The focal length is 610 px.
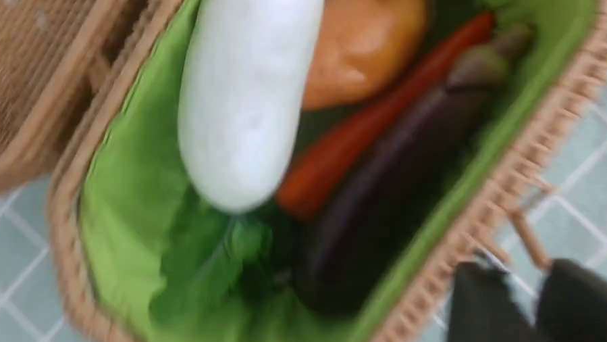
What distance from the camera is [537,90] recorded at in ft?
0.770

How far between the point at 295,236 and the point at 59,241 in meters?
0.128

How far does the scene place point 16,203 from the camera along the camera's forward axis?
0.393 m

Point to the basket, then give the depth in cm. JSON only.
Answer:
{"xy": [514, 173], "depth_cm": 23.3}

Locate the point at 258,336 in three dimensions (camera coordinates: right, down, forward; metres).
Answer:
(-0.022, 0.080, 0.299)

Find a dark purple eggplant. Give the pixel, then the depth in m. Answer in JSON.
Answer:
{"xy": [393, 193], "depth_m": 0.286}

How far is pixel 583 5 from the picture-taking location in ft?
0.740

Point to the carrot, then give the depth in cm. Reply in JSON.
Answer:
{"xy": [379, 119], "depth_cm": 31.5}

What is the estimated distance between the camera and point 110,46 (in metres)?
0.267

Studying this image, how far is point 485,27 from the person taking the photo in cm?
29.7

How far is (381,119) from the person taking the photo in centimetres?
31.5

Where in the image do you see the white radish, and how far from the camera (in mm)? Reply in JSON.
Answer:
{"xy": [251, 71], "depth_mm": 245}

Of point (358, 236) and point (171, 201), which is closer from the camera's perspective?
point (358, 236)

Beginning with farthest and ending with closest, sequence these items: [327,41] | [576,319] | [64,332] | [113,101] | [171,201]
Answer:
[64,332]
[171,201]
[327,41]
[113,101]
[576,319]

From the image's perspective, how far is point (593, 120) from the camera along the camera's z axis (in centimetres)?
33.9

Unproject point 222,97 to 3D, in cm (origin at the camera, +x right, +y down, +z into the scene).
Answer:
(-3.4, -3.0, 25.1)

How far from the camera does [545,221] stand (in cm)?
34.7

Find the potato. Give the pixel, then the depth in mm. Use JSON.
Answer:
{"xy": [369, 31], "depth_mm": 284}

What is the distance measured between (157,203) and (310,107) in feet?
0.308

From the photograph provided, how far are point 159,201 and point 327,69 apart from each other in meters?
0.111

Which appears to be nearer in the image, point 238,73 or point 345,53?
point 238,73

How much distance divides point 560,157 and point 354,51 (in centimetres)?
13.8
